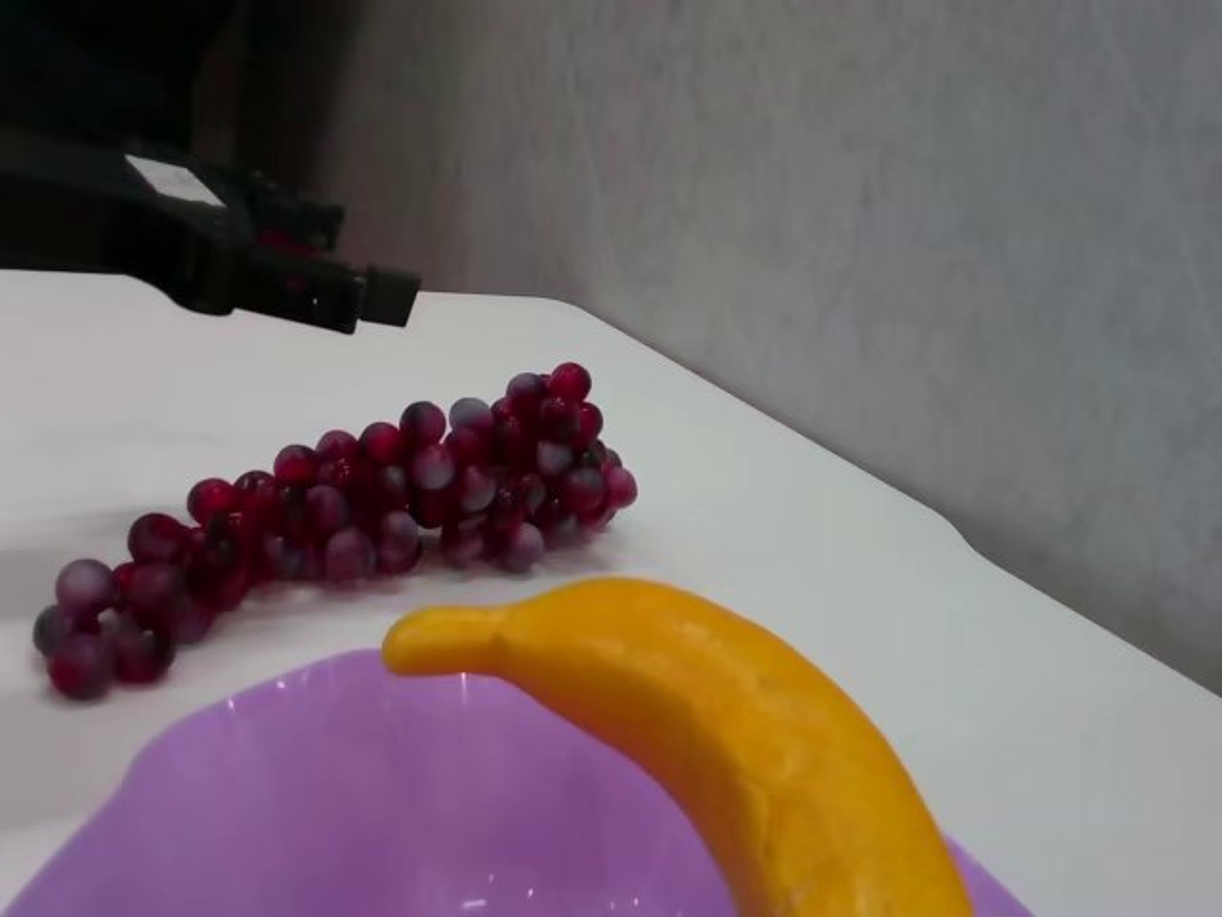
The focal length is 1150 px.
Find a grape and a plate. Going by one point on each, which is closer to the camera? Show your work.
Grape: pixel (86, 581), depth ~ 36.9 cm
Plate: pixel (346, 788), depth ~ 30.8 cm
Compare the depths: 30.8 < 36.9
Closer: plate
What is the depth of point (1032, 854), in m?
0.404
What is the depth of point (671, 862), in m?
0.331
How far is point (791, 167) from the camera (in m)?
0.745
